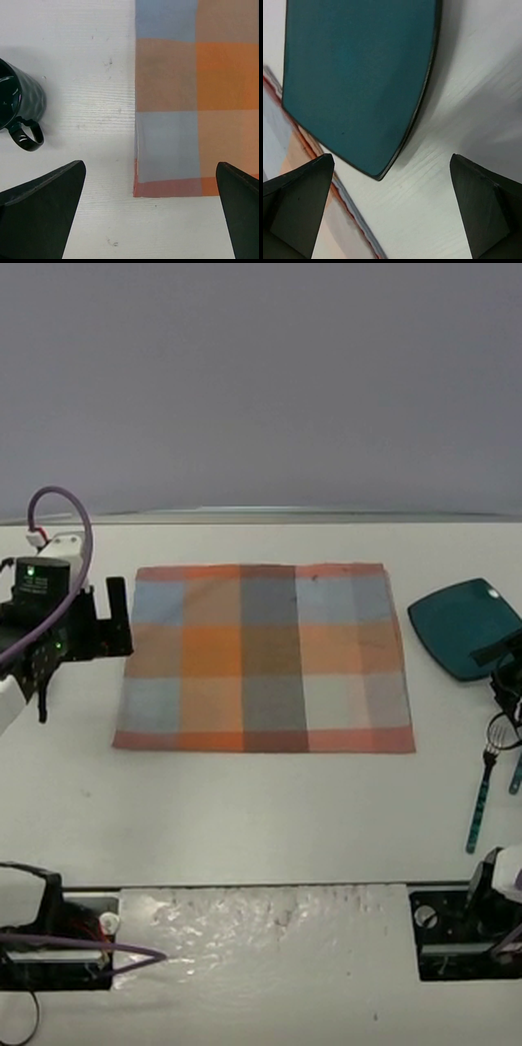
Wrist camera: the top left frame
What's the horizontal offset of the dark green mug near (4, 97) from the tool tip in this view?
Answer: Left: 8.2 inches
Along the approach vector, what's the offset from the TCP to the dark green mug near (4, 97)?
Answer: 6.2 inches
